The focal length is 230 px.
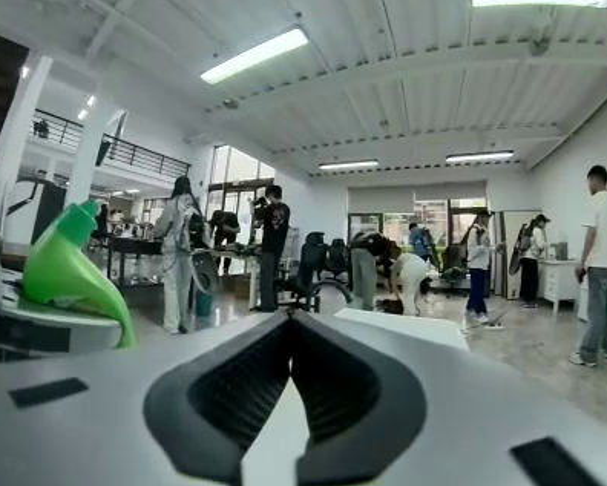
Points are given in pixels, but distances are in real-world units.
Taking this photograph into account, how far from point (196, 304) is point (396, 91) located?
3654 mm

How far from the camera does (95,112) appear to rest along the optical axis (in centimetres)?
175.3

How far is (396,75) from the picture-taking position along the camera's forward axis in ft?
6.168

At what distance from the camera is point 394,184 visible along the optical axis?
4.929 m

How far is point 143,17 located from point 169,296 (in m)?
2.772

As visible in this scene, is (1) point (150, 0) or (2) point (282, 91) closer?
(1) point (150, 0)

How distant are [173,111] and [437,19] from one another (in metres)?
3.330

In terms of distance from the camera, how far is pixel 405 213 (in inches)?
192.66

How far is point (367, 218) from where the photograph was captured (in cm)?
523.3

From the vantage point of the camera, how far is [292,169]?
5.105m

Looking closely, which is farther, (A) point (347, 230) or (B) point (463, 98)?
(A) point (347, 230)

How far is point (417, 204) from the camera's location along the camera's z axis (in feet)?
15.739

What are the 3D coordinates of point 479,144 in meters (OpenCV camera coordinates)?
(3.169, -1.610, 3.348)

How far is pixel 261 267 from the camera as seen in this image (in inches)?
121.66

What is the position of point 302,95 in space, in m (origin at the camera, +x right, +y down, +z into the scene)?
(0.007, -1.726, 2.380)

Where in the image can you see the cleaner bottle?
[72, 259]

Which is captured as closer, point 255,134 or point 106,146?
point 106,146

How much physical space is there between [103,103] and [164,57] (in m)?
0.906
